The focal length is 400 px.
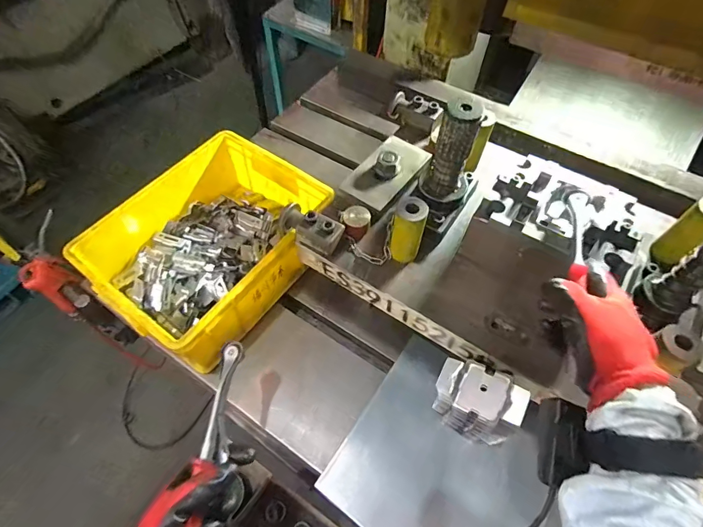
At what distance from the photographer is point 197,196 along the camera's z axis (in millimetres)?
728

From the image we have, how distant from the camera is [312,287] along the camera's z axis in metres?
0.698

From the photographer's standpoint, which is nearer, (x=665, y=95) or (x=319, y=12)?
(x=665, y=95)

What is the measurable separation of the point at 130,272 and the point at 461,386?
1.783 feet

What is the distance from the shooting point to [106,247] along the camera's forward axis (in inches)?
24.50

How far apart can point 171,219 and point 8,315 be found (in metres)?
1.630

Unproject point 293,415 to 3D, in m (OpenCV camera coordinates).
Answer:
(-0.087, 0.225, 0.590)

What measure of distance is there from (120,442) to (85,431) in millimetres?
141

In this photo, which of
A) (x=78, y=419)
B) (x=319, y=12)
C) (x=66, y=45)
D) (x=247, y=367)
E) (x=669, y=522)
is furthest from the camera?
(x=66, y=45)

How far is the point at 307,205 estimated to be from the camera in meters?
0.697

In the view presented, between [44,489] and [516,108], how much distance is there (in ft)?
6.950

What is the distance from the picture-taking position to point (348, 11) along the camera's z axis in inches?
52.14

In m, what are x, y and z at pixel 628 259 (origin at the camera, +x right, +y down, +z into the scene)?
(0.313, -0.005, 0.461)

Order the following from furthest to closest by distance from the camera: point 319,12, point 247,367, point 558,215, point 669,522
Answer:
point 319,12 → point 247,367 → point 558,215 → point 669,522

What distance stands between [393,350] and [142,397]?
4.491 feet

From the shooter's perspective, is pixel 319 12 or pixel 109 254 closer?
pixel 109 254

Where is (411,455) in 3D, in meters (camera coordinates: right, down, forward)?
(0.084, 0.272, 0.569)

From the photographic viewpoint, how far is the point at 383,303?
1.835 feet

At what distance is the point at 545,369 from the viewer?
492 mm

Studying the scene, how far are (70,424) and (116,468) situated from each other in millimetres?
250

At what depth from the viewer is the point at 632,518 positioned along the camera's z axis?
268 millimetres

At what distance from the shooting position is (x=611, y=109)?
1.094 metres
